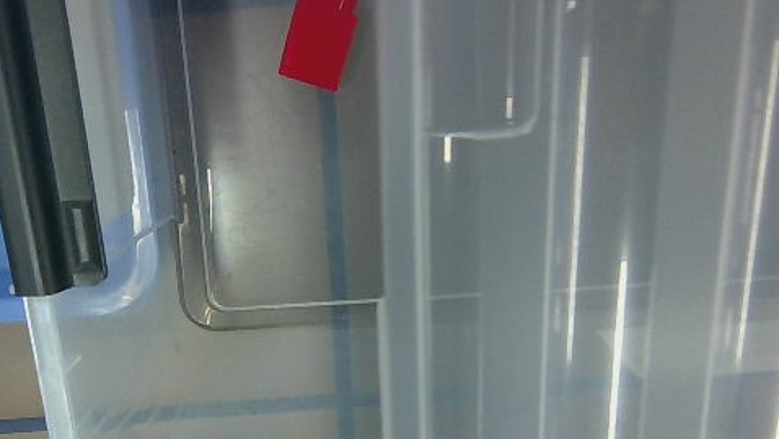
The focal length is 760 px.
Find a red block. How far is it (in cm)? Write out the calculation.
Location: (325, 22)
Edges: (294, 16), (353, 33)
Apparent size = sqrt((353 - 294)**2 + (33 - 16)**2) = 61 px
Real size ~ 3.0 cm
Depth = focal length * real size / apparent size = 760 * 3.0 / 61 = 37.4 cm
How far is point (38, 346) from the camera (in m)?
0.277
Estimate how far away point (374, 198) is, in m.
0.429
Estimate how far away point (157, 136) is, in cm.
41.1
